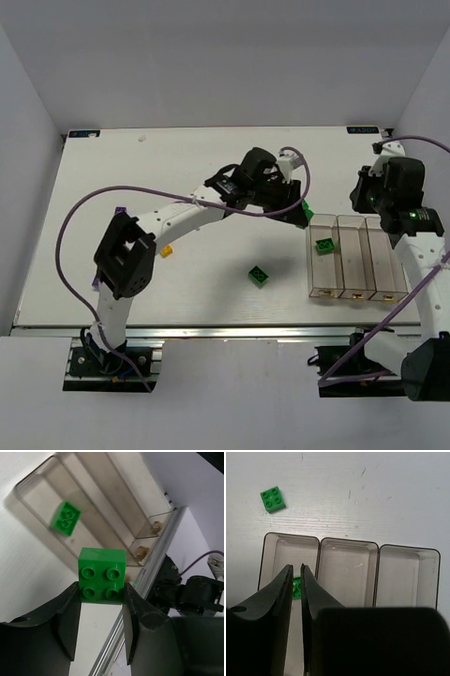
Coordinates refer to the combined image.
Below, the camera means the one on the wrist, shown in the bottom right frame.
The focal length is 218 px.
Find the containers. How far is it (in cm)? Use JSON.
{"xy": [347, 542], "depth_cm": 34.9}
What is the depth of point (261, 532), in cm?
36.8
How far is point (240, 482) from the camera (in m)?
0.379
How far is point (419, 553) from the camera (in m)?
0.334
